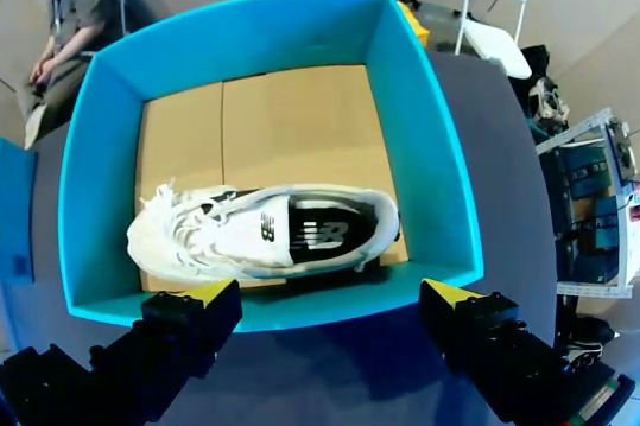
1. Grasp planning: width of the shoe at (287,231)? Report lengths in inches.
2.7
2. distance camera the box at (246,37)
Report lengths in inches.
9.7
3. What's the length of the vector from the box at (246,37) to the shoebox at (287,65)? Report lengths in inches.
3.2
